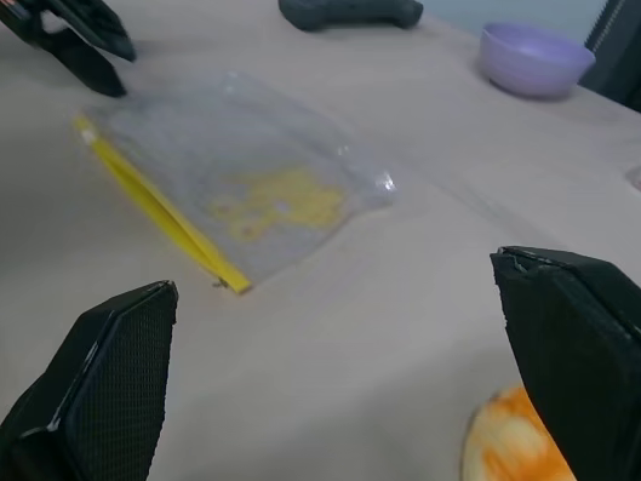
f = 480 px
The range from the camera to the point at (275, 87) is 45.6 cm.
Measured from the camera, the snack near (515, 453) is 20.9 cm away.
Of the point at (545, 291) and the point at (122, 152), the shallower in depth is the point at (545, 291).
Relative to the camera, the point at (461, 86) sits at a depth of 56.0 cm.
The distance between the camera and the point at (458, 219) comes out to 34.6 cm.
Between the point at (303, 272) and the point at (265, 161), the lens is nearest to the point at (303, 272).
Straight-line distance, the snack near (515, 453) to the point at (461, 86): 45.1 cm.
